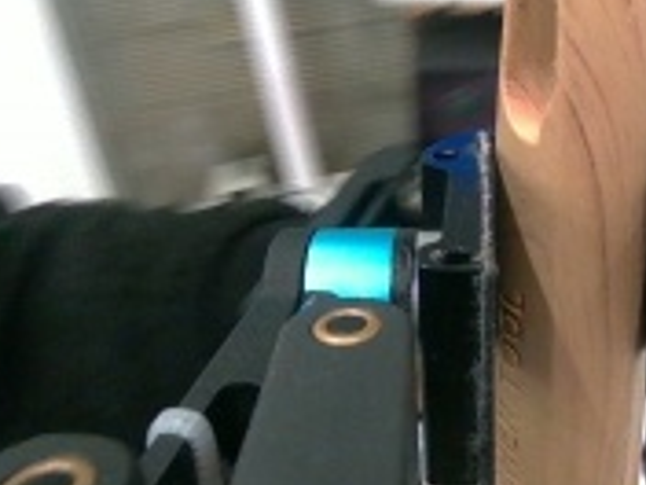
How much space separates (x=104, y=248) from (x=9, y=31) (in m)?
2.383

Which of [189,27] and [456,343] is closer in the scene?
[456,343]

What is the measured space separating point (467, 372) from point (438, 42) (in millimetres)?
126

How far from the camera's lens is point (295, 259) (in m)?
0.091

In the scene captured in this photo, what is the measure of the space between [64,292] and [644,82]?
0.371 meters

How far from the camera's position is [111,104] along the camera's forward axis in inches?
108.07

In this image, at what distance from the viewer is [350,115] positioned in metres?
2.782

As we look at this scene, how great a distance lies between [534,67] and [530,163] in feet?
0.039

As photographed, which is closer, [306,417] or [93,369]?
[306,417]

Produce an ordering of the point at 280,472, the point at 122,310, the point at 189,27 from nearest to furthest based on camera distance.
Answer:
the point at 280,472 < the point at 122,310 < the point at 189,27

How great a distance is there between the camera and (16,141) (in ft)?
8.787

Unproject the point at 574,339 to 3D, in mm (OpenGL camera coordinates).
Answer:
(30, -12, -94)

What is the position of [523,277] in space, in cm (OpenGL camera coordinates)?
(2.4, -0.4, -9.5)

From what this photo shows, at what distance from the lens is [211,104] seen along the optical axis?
8.907 ft

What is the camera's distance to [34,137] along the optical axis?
267.8 centimetres

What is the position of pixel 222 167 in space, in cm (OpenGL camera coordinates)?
(-32.2, 25.8, -278.4)

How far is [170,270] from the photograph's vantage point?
402 mm

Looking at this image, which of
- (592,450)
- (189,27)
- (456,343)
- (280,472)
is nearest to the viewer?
(280,472)

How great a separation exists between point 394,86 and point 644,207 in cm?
269.9

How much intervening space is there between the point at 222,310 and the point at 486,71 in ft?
0.756

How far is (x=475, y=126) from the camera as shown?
0.193 metres

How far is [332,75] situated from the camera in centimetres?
273.8

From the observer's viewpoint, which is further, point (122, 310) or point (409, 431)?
point (122, 310)
